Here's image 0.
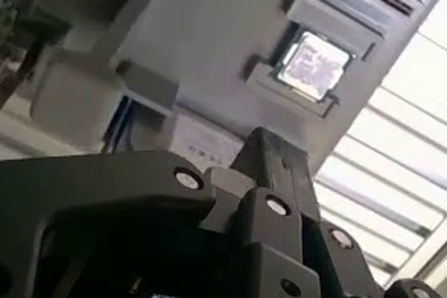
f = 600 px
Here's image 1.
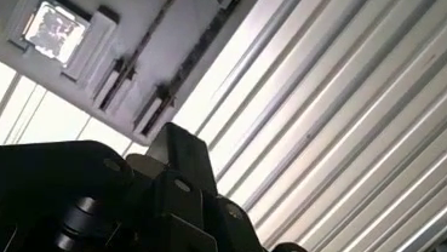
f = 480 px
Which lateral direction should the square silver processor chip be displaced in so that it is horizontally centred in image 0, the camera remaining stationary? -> Left
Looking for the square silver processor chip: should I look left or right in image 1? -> Left
